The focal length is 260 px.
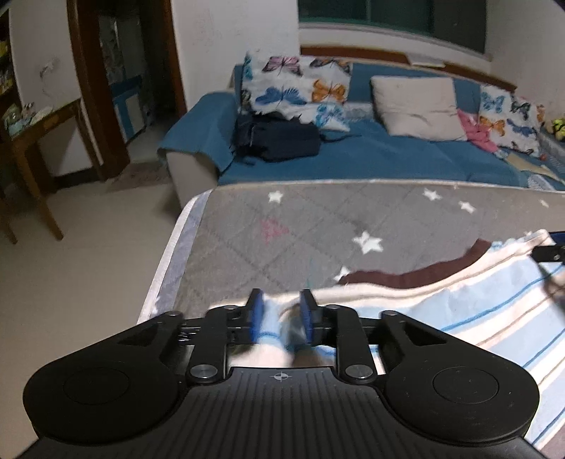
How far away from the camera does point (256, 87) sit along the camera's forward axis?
130.3 cm

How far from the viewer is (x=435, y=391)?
4.6 centimetres

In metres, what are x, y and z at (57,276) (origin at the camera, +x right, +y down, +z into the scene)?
(-1.325, 0.268, 1.129)

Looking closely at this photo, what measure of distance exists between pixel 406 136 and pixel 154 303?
1.502m

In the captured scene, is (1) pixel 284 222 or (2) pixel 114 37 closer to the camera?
(1) pixel 284 222

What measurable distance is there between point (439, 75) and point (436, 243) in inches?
68.20

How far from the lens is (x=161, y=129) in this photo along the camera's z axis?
2730mm

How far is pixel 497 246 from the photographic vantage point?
20.8cm

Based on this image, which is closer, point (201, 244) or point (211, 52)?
point (201, 244)

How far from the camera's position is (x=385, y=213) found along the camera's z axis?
10.99 inches

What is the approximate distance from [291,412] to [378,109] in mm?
1703

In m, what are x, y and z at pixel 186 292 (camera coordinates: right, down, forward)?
(-0.082, 0.053, 0.217)

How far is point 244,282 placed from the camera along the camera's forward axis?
0.222m

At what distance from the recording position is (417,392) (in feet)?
0.155

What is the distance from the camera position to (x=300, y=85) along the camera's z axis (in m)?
1.291

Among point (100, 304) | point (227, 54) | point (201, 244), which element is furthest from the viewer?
point (227, 54)

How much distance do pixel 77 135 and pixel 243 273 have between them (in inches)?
93.51

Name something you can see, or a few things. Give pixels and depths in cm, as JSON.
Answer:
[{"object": "grey star-patterned table cover", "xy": [318, 226], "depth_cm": 27.1}]
